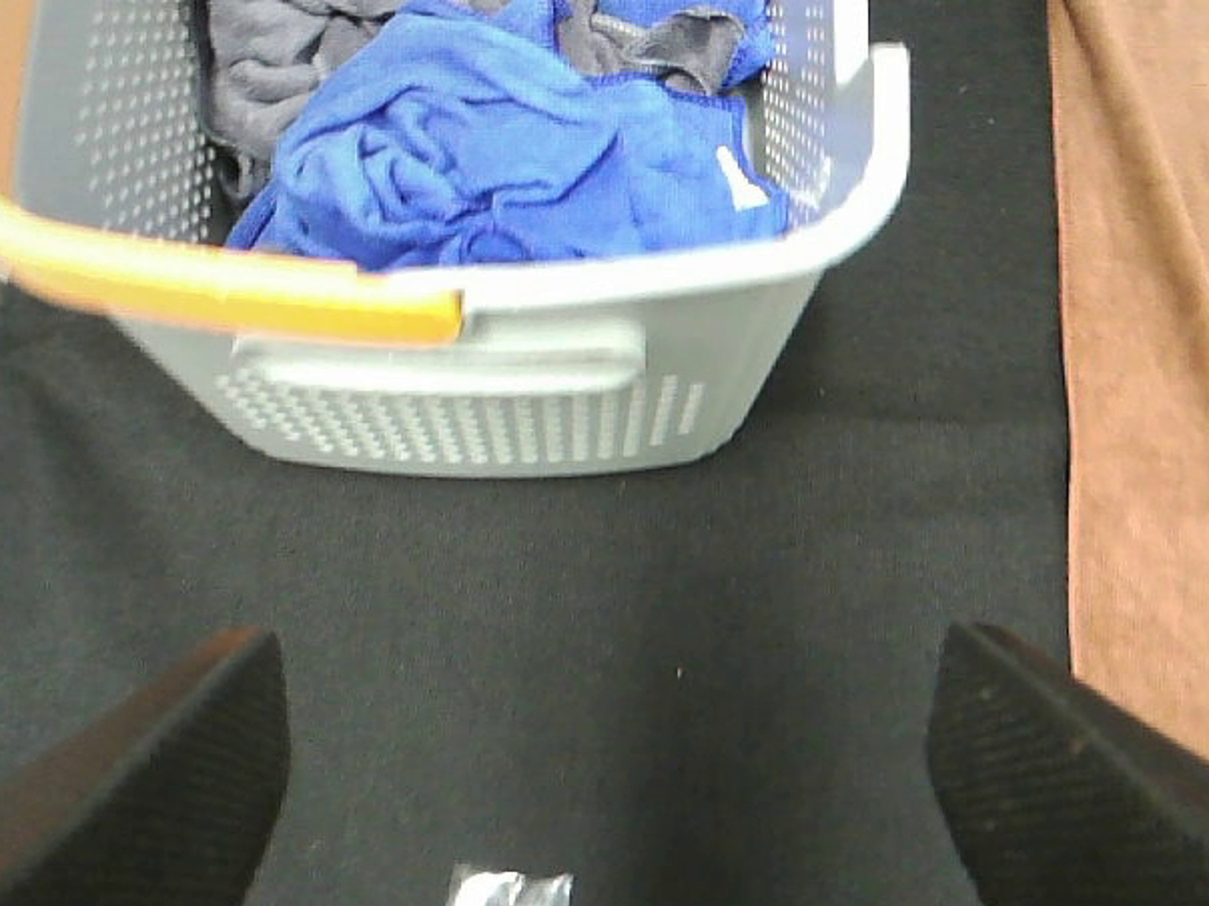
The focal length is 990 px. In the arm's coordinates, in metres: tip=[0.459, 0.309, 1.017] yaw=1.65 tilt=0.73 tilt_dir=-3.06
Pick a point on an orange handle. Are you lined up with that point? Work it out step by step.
Orange handle: at (235, 291)
Spot straight below the gripper: (591, 783)
Gap right in the picture ≈ -0.093 m
Gap up in the picture ≈ 0.112 m
Picture right, in the arm's axes = (cos(yaw), sin(yaw)) = (cos(1.65), sin(1.65)) = (-0.079, 0.997)
Picture up, in the arm's axes = (-sin(yaw), cos(yaw)) = (-0.997, -0.079)
Move = gap right * picture right + gap up * picture up = -0.093 * (-0.079, 0.997) + 0.112 * (-0.997, -0.079) = (-0.104, -0.102) m
Target = tip + move = (0.459, 0.309) + (-0.104, -0.102) = (0.355, 0.207) m
Length of the move = sqrt((-0.104)^2 + (-0.102)^2) = 0.146 m
Lined up (within 0.02 m)? 0.146 >= 0.02, so no
